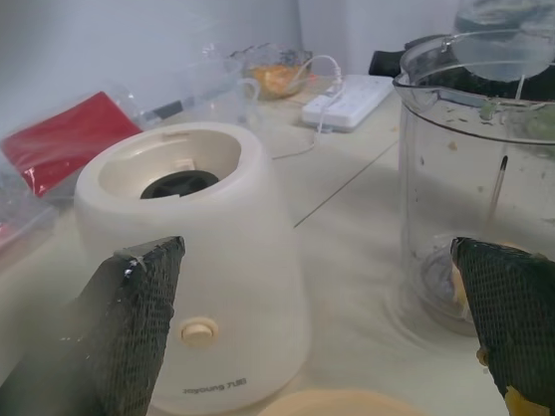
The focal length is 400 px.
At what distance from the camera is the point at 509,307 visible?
0.075m

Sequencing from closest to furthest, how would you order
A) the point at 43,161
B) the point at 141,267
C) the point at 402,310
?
the point at 141,267
the point at 402,310
the point at 43,161

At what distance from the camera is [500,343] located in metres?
0.077

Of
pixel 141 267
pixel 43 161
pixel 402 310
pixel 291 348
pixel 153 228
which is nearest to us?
pixel 141 267

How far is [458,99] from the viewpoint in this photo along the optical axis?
0.597ft

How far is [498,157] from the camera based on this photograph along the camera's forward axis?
0.591ft

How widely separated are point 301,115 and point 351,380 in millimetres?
437

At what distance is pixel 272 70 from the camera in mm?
683

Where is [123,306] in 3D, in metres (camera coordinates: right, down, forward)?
(-0.025, 0.016, 0.064)

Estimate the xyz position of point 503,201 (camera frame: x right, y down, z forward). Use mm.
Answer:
(112, -3, 191)

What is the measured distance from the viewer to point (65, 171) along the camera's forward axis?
44.4 cm

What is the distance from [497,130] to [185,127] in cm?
17.1

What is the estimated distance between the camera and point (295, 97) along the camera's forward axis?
688 millimetres

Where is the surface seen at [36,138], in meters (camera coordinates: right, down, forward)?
(-0.286, -0.082, 0.467)

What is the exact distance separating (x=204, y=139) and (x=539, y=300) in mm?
211

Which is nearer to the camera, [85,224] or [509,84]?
[85,224]

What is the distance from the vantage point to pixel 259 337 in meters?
0.221

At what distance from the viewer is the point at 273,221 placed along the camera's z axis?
0.698 ft

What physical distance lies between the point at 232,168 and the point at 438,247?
5.36 inches

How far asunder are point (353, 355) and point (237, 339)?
98 millimetres

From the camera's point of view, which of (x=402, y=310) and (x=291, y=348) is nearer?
(x=291, y=348)

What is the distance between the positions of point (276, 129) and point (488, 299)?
1.778 feet

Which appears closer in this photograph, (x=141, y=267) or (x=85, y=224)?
(x=141, y=267)
